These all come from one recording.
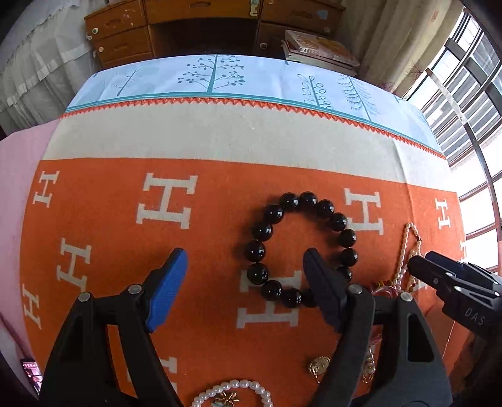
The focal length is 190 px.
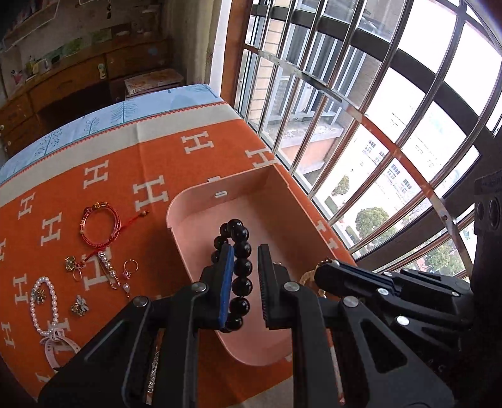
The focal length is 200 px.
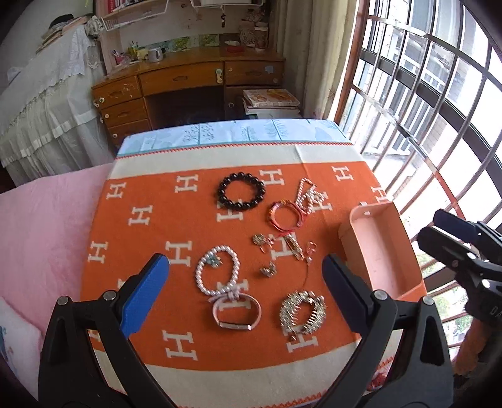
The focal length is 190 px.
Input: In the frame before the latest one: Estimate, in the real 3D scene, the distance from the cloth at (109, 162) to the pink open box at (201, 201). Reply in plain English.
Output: That's roughly 18.0 centimetres.
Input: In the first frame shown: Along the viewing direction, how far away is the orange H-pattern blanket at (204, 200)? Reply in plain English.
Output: Approximately 14.6 centimetres.
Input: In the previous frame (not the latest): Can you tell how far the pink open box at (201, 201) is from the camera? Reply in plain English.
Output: Somewhere near 20.8 centimetres.
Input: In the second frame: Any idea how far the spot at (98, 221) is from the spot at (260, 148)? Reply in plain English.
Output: They're about 26.6 centimetres apart.
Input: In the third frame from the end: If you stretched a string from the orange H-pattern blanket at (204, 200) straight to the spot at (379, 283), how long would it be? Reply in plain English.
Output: I get 16.6 centimetres.
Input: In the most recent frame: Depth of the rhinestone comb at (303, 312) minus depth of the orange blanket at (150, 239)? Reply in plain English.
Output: Roughly -6.6 centimetres.
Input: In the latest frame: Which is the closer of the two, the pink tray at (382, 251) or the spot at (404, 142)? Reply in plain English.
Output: The pink tray at (382, 251).
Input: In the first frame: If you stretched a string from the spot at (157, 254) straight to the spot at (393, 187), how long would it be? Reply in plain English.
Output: Roughly 23.9 centimetres.
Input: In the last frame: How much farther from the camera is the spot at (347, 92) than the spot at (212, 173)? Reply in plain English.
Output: The gap is 36.7 centimetres.
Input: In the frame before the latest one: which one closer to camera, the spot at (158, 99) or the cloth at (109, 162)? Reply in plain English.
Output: Should be the cloth at (109, 162).
